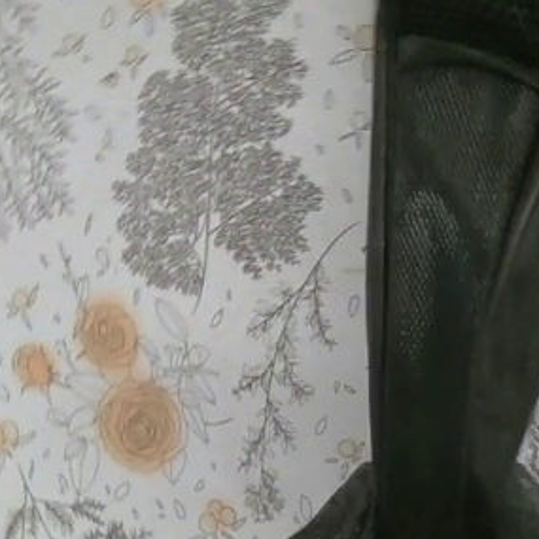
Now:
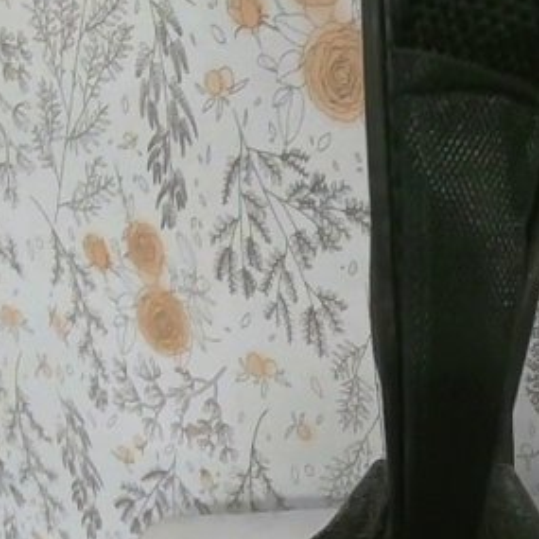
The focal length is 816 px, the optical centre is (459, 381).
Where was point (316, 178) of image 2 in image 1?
[112, 527]
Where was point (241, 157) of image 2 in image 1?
[24, 510]
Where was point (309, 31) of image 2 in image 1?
[104, 389]
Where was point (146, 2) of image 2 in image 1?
out of view
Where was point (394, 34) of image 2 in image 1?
moved
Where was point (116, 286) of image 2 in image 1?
out of view
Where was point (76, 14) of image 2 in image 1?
out of view
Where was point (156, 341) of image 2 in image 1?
out of view
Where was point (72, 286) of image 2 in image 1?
out of view
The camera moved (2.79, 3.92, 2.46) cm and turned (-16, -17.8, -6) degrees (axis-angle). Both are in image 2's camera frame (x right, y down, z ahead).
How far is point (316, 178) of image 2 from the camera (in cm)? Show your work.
In image 1: (112, 527)
Lens distortion: small
Corrected for the turn = (112, 527) rotated by (16, 17.8, 6) degrees = (386, 272)
Disparity in y = 272 - 178 = 94 px
Pixels from centre = 272 - 381 = -109 px
Depth = (focal length · move down - pixels from centre · move ahead) / disparity = (816 · 3.92 - (-109) · 2.46) / 94 = (3198.72 - (-268.14)) / 94 = 3466.86 / 94 = 36.9 cm
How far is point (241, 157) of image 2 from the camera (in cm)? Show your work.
In image 1: (24, 510)
Lens distortion: small
Corrected for the turn = (24, 510) rotated by (16, 17.8, 6) degrees = (313, 249)
Disparity in y = 249 - 157 = 92 px
Pixels from centre = 249 - 381 = -132 px
Depth = (focal length · move down - pixels from centre · move ahead) / disparity = (816 · 3.92 - (-132) · 2.46) / 92 = (3198.72 - (-324.72)) / 92 = 3523.44 / 92 = 38.3 cm
